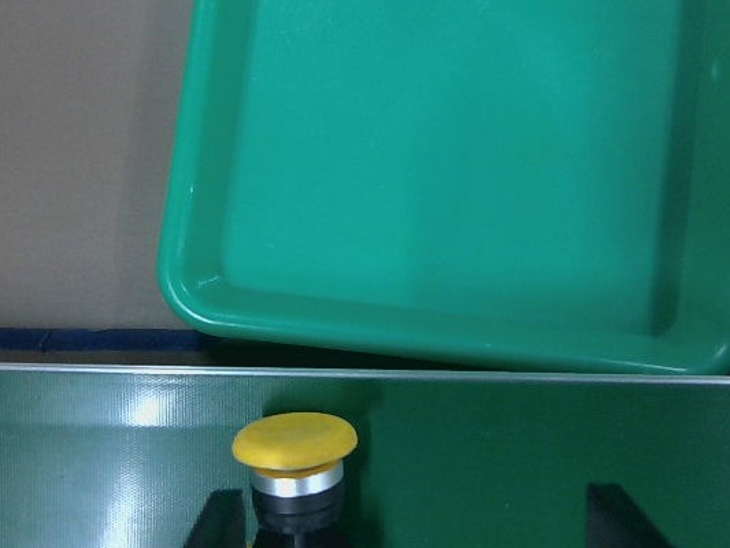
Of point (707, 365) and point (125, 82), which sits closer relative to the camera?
point (707, 365)

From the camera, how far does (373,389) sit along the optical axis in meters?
0.220

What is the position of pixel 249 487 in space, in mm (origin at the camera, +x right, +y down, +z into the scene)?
(-39, 73, 218)

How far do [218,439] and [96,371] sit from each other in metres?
0.048

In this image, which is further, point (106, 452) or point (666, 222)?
point (666, 222)

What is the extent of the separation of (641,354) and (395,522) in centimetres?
13.3

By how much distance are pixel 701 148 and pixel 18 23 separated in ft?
1.049

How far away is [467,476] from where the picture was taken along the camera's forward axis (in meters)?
0.218

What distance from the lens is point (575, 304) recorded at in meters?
0.288

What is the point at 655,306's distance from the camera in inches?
11.33

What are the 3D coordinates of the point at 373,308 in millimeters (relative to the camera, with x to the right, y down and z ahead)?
(4, 16, 284)

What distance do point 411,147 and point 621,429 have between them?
0.150m

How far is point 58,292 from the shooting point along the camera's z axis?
0.951 feet

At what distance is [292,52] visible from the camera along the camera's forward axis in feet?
0.967

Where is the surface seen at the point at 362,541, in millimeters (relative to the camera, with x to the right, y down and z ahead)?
(-1, 91, 216)

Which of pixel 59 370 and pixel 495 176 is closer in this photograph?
pixel 59 370

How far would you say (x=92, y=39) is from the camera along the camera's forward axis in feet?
0.974

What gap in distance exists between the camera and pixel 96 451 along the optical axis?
21.8 cm

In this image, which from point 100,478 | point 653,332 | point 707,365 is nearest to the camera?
point 100,478

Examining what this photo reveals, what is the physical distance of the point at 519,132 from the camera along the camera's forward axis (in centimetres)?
29.3

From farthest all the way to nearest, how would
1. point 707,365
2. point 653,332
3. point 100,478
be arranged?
point 653,332 > point 707,365 > point 100,478

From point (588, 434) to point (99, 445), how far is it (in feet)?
0.551

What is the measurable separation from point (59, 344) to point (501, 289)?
202mm
